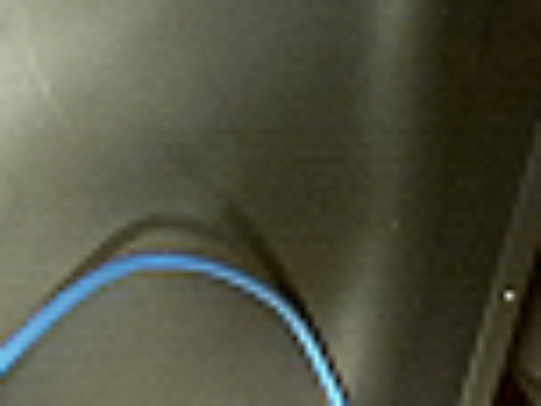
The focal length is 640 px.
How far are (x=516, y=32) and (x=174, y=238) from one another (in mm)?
104

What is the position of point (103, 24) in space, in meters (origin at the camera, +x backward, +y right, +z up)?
(-0.162, -0.040, 0.043)

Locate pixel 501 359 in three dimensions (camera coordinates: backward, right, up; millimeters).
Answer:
(-167, 63, -43)

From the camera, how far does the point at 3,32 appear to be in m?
0.160

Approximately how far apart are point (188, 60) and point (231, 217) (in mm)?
43

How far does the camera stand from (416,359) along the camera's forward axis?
183mm

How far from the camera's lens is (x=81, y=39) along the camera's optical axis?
163 millimetres

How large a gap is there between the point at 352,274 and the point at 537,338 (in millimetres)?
55

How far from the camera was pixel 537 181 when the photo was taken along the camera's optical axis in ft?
0.491

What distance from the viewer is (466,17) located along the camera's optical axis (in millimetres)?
158

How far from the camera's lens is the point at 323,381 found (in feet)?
0.637

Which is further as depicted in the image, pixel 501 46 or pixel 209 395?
pixel 209 395

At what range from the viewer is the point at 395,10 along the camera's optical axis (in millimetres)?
167

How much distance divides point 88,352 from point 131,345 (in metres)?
0.011

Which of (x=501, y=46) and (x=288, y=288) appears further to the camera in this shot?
(x=288, y=288)

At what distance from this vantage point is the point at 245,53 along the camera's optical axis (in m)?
0.169

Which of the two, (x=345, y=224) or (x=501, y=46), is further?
(x=345, y=224)

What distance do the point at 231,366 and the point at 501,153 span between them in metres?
0.098

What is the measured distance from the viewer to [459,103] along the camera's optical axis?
0.534 feet

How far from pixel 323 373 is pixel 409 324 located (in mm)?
31

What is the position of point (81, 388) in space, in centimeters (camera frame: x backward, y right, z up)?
(-18.2, -5.1, -5.1)
